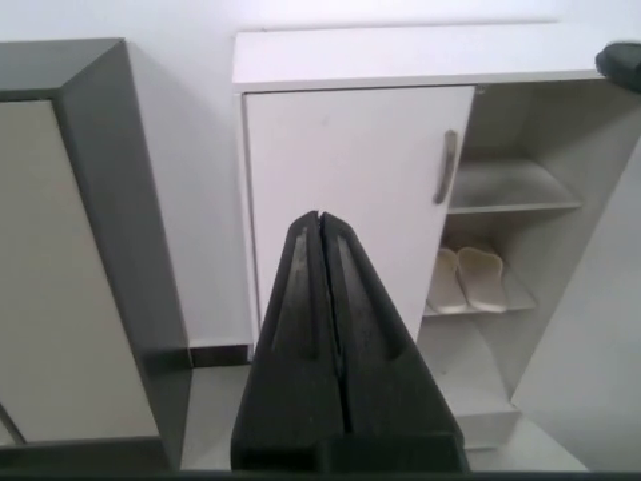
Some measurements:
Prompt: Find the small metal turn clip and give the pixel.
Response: can't see any small metal turn clip

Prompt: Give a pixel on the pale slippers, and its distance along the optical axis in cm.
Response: 466,278, 77.5 cm

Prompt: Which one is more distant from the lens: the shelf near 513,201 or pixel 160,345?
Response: pixel 160,345

